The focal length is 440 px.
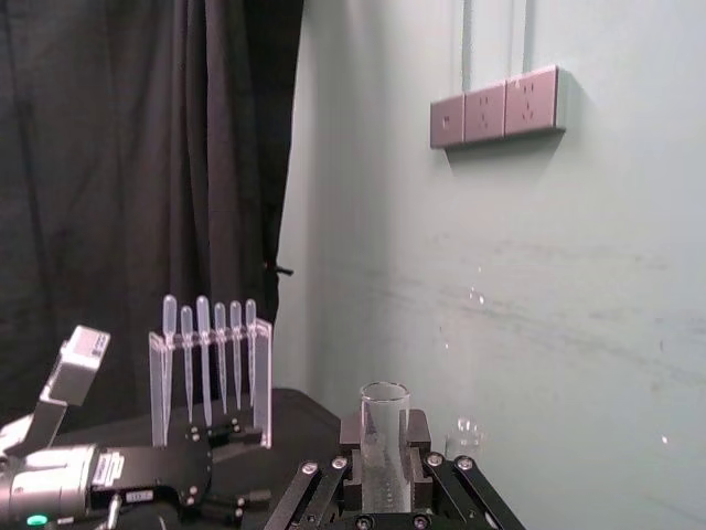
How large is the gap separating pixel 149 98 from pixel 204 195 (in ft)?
1.037

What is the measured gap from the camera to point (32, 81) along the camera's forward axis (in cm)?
100.8

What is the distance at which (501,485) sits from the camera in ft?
2.736

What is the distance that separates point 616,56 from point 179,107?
90.0 centimetres

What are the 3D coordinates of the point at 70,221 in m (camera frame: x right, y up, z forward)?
(-0.716, 0.126, 1.073)

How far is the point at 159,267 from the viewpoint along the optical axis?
1.101 metres

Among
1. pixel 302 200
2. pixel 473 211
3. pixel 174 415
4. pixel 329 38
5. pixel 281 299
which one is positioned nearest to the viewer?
pixel 174 415

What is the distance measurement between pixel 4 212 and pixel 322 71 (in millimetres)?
894

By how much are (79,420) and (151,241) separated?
51.6 centimetres

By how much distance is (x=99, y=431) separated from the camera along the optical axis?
69.2cm

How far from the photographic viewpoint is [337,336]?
4.196 feet

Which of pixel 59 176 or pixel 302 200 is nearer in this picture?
pixel 59 176

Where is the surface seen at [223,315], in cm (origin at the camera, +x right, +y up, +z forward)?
(-19.3, -6.2, 62.5)

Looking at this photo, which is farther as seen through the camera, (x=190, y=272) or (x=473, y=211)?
(x=190, y=272)

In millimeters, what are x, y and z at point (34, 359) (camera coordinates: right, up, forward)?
(-807, -219, 1076)

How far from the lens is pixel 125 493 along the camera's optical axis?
375 millimetres

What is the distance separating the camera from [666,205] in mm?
587

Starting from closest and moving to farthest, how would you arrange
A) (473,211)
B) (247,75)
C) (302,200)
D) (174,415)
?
1. (174,415)
2. (473,211)
3. (247,75)
4. (302,200)

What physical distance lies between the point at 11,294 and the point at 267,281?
622 millimetres

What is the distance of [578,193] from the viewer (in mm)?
683

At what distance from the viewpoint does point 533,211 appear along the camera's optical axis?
749 mm

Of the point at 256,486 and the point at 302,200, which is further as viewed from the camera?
the point at 302,200

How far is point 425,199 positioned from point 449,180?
0.078 metres
